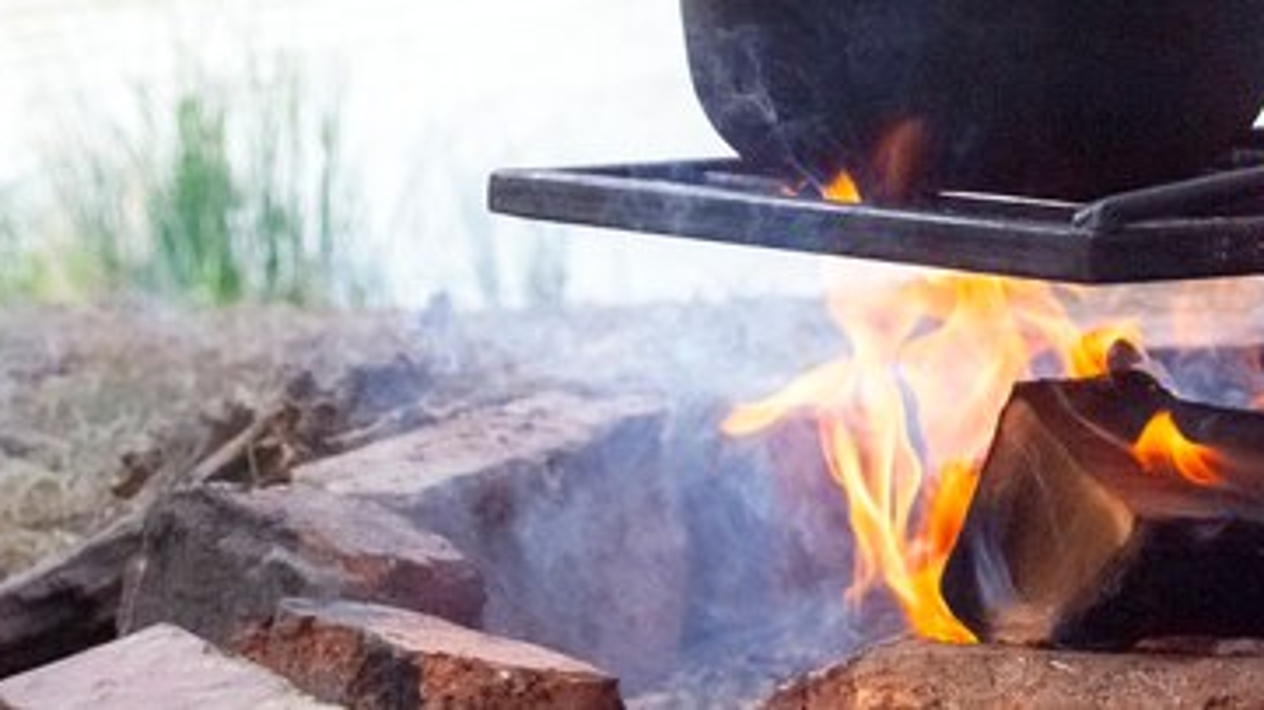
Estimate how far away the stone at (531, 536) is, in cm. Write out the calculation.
Edge pixels: (293, 477), (675, 477)
Physical size ≈ 17.9 cm
Size in the image = 675 - 293 = 382 px
Focal length ≈ 5190 px
Depth = focal length * physical size / size in the image = 5190 * 17.9 / 382 = 243.2 cm
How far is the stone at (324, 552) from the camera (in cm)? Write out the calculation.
Edge pixels: (123, 588), (484, 588)
Physical size ≈ 15.8 cm
Size in the image = 484 - 123 = 361 px
Depth = focal length * physical size / size in the image = 5190 * 15.8 / 361 = 227.2 cm
